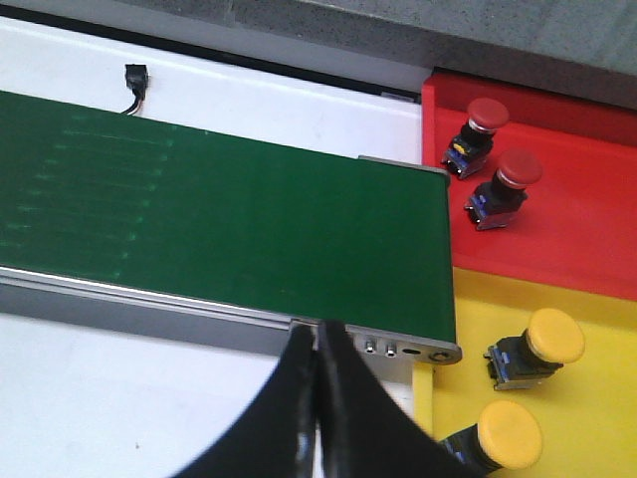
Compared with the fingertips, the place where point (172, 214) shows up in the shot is higher.
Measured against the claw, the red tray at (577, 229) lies right.
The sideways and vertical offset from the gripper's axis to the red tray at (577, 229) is 248 millimeters right and 98 millimeters down.
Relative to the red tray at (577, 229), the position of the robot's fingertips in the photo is lower.
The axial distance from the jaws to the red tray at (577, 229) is 351 millimeters.
